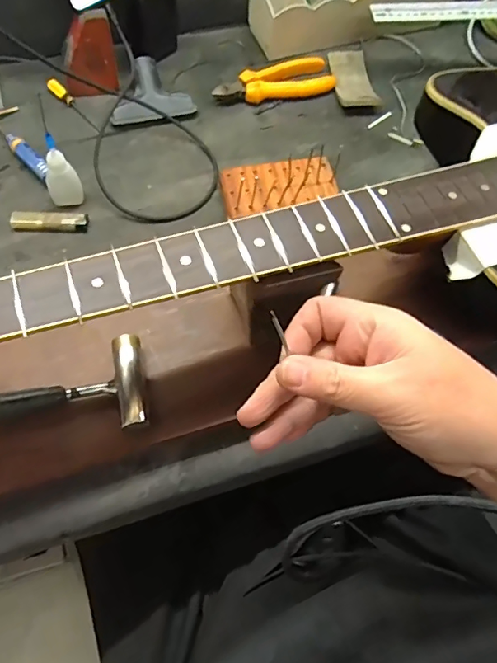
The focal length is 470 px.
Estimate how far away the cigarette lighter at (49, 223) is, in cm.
49.4
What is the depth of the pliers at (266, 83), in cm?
59.6
